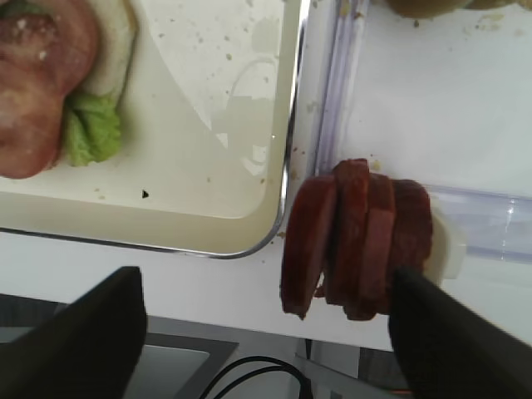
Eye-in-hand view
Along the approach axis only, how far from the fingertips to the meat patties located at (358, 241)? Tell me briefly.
Looks like 3.2 centimeters.
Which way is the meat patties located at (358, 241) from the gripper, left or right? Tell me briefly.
Pretty sure it's right.
